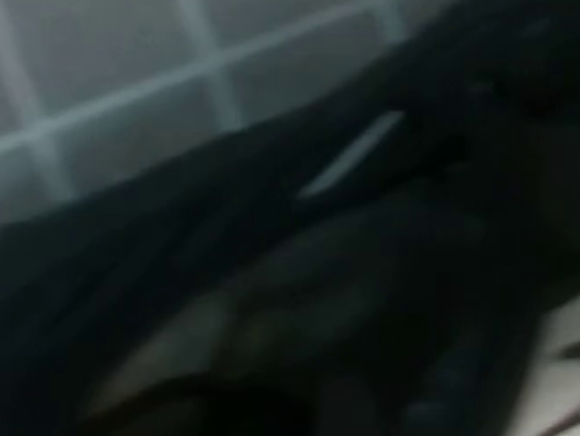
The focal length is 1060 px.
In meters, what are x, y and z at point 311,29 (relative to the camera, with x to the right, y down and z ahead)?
(0.004, -0.040, 0.231)

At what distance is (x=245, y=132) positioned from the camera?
22.8cm

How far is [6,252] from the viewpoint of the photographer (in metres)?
0.217

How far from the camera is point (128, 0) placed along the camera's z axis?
0.732ft

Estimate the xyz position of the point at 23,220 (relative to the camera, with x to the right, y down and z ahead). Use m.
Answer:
(-0.056, 0.001, 0.220)

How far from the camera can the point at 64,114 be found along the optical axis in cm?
22.1

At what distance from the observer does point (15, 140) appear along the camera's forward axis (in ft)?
0.720

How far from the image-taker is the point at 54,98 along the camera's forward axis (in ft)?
0.724

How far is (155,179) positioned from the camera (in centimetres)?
22.3

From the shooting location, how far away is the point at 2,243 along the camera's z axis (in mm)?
218

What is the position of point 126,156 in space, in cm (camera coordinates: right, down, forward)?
(-3.4, -1.3, 22.4)

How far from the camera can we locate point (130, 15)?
0.733ft
